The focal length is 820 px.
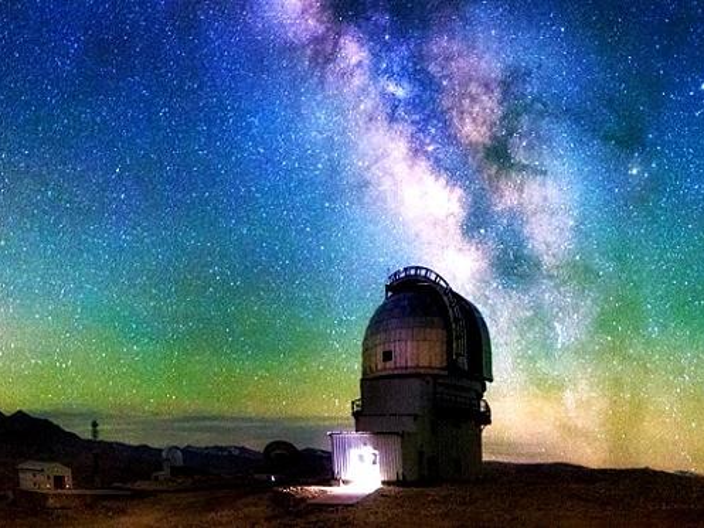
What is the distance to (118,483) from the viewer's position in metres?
53.0

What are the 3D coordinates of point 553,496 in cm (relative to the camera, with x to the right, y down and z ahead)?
(757, 878, 3126)

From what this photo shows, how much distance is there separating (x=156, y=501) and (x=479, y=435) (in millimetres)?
17887

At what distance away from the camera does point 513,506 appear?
29.2 meters

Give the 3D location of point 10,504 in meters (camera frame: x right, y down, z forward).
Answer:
(-17.16, 12.13, 40.36)

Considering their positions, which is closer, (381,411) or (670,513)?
(670,513)

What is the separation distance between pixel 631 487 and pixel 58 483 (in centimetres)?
3099

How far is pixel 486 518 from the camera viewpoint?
26944mm

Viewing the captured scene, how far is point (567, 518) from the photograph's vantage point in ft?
86.2

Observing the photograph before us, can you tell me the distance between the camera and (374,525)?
27.0 metres

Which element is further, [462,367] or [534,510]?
[462,367]

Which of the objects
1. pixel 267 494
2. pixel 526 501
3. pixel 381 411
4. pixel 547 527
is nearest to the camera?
pixel 547 527

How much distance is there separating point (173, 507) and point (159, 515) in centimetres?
172

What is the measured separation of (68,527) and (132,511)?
12.2 feet

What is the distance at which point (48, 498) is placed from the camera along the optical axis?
40550 millimetres

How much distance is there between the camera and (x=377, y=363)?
142ft

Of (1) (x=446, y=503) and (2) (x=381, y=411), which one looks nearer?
(1) (x=446, y=503)

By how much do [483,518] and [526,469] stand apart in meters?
39.9

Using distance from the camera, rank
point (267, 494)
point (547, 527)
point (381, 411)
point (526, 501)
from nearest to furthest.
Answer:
point (547, 527) → point (526, 501) → point (267, 494) → point (381, 411)

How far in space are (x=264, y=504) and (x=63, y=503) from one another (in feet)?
39.2

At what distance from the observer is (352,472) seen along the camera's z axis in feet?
132

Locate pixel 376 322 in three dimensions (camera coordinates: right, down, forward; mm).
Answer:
(1294, 3162, 44364)

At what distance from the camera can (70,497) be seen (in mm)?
40510
